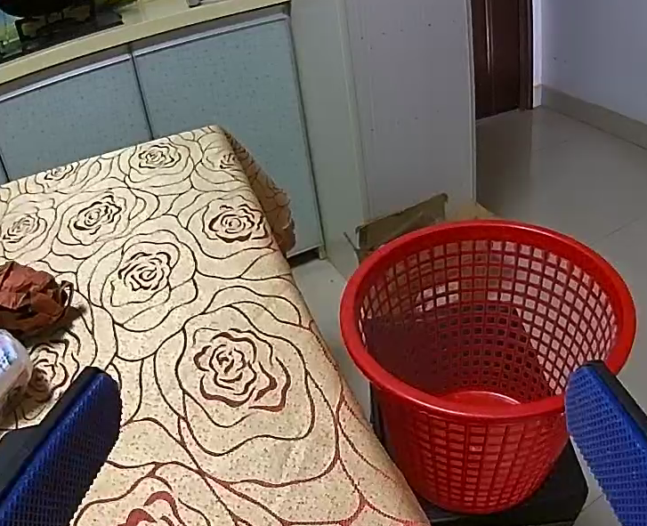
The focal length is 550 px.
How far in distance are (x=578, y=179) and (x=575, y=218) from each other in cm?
27.7

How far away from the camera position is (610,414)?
3.58 inches

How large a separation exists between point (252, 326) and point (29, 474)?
0.977ft

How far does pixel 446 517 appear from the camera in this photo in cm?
41.7

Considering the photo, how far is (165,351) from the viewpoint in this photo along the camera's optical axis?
36.2 centimetres

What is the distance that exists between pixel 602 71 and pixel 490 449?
87.10 inches

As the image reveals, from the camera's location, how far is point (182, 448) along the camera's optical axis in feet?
0.96

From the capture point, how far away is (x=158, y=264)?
452mm

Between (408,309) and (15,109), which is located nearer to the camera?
(408,309)

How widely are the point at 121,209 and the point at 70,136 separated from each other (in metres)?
0.72

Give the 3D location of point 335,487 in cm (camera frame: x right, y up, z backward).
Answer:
(0.5, -11.4, -26.2)

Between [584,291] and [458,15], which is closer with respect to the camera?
[584,291]

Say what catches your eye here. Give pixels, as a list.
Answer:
- empty red mesh basket [481, 348]

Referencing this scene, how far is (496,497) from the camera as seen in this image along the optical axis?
0.38m

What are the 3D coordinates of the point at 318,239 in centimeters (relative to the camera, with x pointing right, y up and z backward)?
(-1.5, 6.6, -157.3)

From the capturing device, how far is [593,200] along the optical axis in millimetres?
1665

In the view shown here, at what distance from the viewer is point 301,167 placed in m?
1.43

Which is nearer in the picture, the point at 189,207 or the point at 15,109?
the point at 189,207
